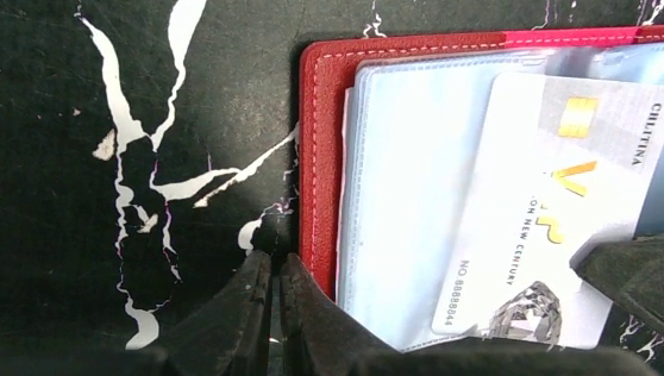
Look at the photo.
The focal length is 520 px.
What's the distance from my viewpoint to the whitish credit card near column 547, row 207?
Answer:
approximately 15.8 centimeters
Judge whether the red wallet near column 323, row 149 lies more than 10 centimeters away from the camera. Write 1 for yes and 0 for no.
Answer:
1
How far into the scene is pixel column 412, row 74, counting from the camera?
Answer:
approximately 13.3 centimeters
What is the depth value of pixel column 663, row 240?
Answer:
approximately 15.9 centimeters
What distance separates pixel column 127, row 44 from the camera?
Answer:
approximately 11.1 centimeters
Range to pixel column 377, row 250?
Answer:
approximately 15.1 centimeters
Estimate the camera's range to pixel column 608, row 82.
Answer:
approximately 15.1 centimeters
